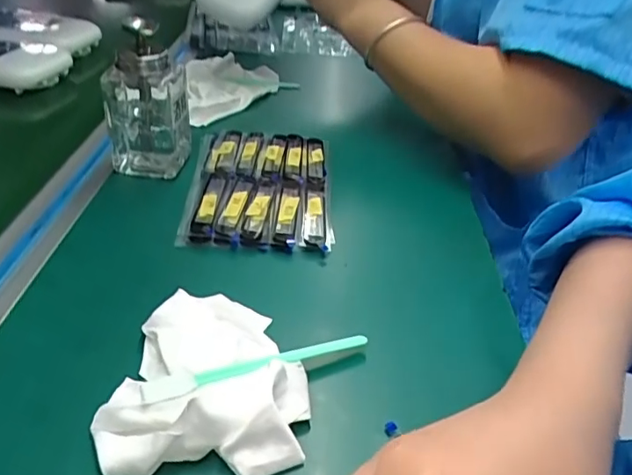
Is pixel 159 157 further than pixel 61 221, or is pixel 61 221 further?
pixel 159 157

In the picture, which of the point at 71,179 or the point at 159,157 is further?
the point at 159,157

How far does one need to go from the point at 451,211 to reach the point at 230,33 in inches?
13.54

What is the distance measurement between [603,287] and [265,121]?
0.39 metres

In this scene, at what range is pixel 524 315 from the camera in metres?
0.54

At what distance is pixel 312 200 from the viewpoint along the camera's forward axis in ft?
1.34

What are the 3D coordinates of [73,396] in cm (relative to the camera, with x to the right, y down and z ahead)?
(-12.2, 7.9, 27.0)

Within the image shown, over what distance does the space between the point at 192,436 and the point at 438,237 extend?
1.301 ft

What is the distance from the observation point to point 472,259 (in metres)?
0.58

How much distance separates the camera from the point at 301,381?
27.0 centimetres

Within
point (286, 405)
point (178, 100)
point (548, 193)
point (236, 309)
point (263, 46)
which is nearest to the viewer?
point (286, 405)

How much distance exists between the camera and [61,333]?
29.6 cm

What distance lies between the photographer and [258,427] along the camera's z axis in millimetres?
239

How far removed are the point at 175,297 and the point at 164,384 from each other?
0.06 meters

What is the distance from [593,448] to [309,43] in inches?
24.10

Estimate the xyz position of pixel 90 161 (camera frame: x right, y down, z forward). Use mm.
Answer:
(-172, -58, 412)

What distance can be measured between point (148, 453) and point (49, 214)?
0.21m

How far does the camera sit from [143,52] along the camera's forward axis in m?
0.39

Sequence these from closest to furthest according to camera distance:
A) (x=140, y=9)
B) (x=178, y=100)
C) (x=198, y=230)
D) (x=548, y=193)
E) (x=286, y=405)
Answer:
1. (x=286, y=405)
2. (x=198, y=230)
3. (x=178, y=100)
4. (x=548, y=193)
5. (x=140, y=9)

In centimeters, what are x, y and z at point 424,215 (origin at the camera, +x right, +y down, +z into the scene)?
(11.5, -2.4, 56.4)

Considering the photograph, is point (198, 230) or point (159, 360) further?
point (198, 230)

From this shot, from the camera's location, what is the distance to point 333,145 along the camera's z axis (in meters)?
0.56

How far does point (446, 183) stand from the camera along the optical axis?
55.2 cm
